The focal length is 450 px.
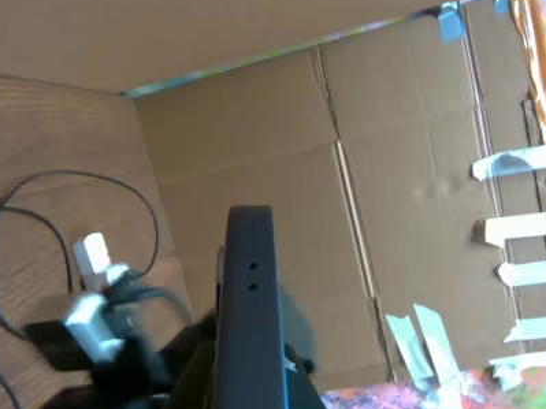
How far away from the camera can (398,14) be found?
95.0 cm

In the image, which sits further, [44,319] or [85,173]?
[85,173]

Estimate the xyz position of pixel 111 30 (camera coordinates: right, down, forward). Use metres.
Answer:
(-0.209, -0.225, 0.564)

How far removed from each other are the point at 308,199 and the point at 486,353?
55.2 centimetres

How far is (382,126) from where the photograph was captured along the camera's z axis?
39.47 inches

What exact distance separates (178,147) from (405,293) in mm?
637

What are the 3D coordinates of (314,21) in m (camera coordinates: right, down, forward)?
(0.074, -0.337, 0.819)

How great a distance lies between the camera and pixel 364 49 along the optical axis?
980 millimetres

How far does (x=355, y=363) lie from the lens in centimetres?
109.2

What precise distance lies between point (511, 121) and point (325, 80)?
0.409 m

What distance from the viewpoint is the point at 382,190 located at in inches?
40.31

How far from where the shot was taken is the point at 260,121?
102.8 centimetres

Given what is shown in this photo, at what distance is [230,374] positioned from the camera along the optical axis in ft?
0.229

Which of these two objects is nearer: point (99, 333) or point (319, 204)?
point (99, 333)

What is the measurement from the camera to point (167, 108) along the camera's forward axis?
1.044m

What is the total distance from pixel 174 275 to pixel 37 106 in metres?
0.513

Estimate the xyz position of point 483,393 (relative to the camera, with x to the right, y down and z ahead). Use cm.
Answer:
(50.2, 45.1, 107.7)

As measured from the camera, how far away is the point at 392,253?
41.03 inches

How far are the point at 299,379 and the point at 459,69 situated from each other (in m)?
1.027

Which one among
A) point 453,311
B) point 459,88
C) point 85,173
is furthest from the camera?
point 453,311

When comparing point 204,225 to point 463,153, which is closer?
point 463,153

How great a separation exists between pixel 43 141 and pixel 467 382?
1052 mm

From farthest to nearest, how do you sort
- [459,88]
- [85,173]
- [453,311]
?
[453,311] → [459,88] → [85,173]
